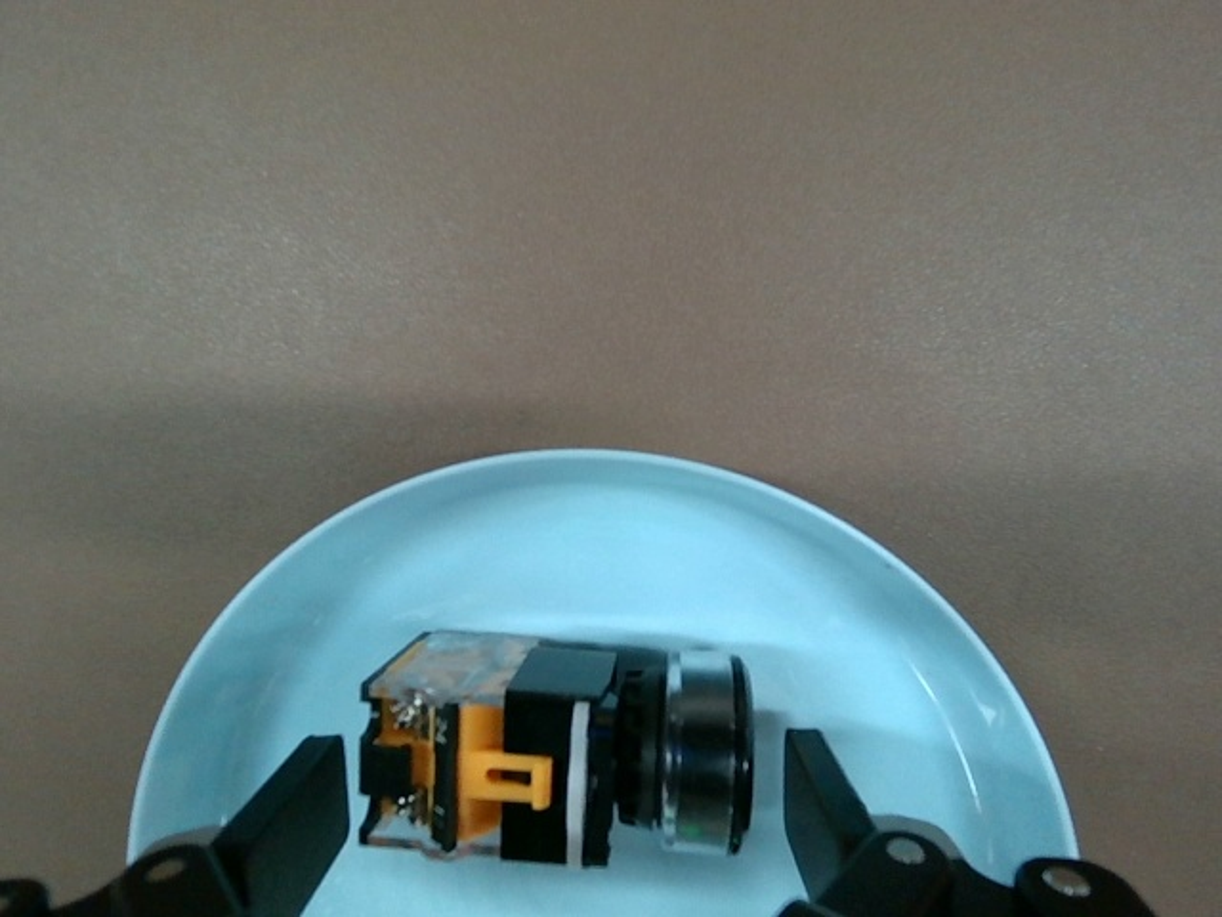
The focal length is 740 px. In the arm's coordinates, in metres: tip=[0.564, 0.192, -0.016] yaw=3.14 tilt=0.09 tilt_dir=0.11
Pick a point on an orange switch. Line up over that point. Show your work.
Orange switch: at (554, 755)
Spot straight below the gripper: (570, 746)
Gap right in the picture ≈ 0.005 m, ignoring height (the point only appears left of the landing spot because of the viewpoint)
Gap up in the picture ≈ 0.019 m
Picture right, in the arm's axes = (cos(yaw), sin(yaw)) = (cos(3.14), sin(3.14)) = (-1.000, 0.002)
Picture up, in the arm's axes = (-sin(yaw), cos(yaw)) = (-0.002, -1.000)
Move = gap right × picture right + gap up × picture up = 0.005 × (-1.000, 0.002) + 0.019 × (-0.002, -1.000) = (-0.005, -0.019) m
Goal = tip + move = (0.564, 0.192) + (-0.005, -0.019) = (0.559, 0.173) m
Distance to move = √((-0.005)² + (-0.019)²) = 0.01965 m
Lined up before moving (within 0.02 m)? 0.01965 < 0.02, so yes
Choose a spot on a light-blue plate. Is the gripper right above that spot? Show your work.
Light-blue plate: at (573, 537)
Spot straight below the gripper: (570, 746)
Gap right in the picture ≈ 0.004 m
Gap up in the picture ≈ 0.049 m
Picture right, in the arm's axes = (cos(yaw), sin(yaw)) = (cos(3.14), sin(3.14)) = (-1.000, 0.002)
Picture up, in the arm's axes = (-sin(yaw), cos(yaw)) = (-0.002, -1.000)
Move = gap right × picture right + gap up × picture up = 0.004 × (-1.000, 0.002) + 0.049 × (-0.002, -1.000) = (-0.004, -0.049) m
Goal = tip + move = (0.564, 0.192) + (-0.004, -0.049) = (0.560, 0.143) m
Distance to move = √((-0.004)² + (-0.049)²) = 0.049 m
Lined up (within 0.02 m)? 0.049 ≥ 0.02, so no
